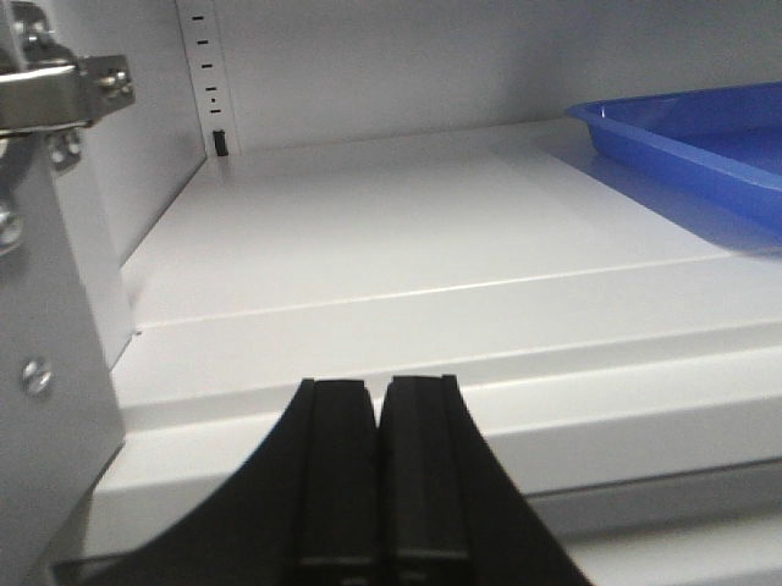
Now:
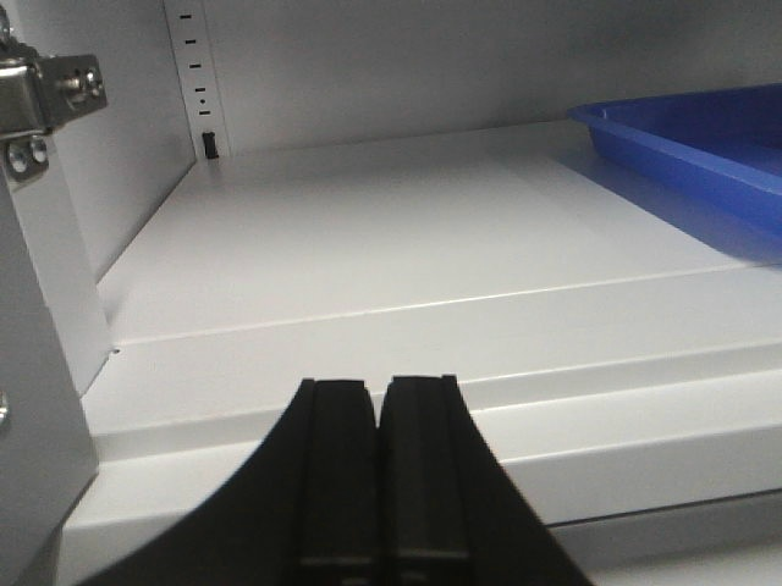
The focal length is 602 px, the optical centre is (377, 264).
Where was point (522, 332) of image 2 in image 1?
[518, 316]
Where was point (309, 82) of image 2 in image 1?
[316, 81]
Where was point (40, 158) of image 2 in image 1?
[75, 150]
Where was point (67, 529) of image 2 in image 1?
[98, 492]
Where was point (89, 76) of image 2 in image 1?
[120, 74]
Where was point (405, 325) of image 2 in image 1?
[408, 310]
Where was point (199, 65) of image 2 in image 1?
[211, 65]
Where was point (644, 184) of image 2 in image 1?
[640, 180]
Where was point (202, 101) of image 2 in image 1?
[213, 100]
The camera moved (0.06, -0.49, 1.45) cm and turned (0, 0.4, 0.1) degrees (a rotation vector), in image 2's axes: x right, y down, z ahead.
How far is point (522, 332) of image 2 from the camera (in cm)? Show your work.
In image 1: (518, 316)
Lens distortion: small
Without the rotation = (518, 316) rotated by (0, -0.4, -0.1) degrees = (514, 316)
Disparity in y = 316 - 332 = -16 px
Pixels from centre = 316 - 264 = 52 px
Depth = (focal length · move down - pixels from centre · move ahead) / disparity = (602 · (-0.49) - 52 · 1.45) / (-16) = (-294.98 - 75.4) / (-16) = -370.38 / (-16) = 23.1 cm
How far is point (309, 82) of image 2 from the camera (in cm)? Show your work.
In image 1: (316, 81)
Lens distortion: small
Without the rotation = (316, 81) rotated by (0, -0.4, -0.1) degrees = (311, 81)
Disparity in x = 311 - 309 = 2 px, too small to triangulate
Depth ≈ 55.5 cm
